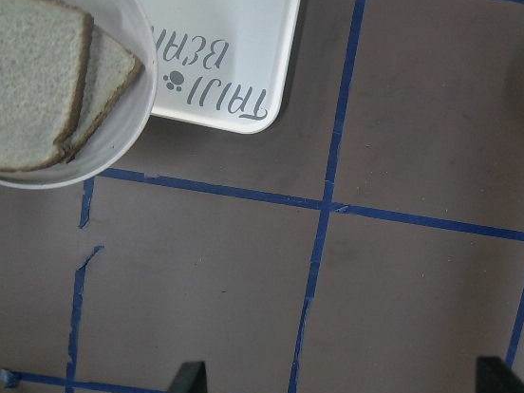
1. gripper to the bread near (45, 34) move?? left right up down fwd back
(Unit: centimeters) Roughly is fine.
About 20 centimeters to the left, 17 centimeters up and 17 centimeters forward.
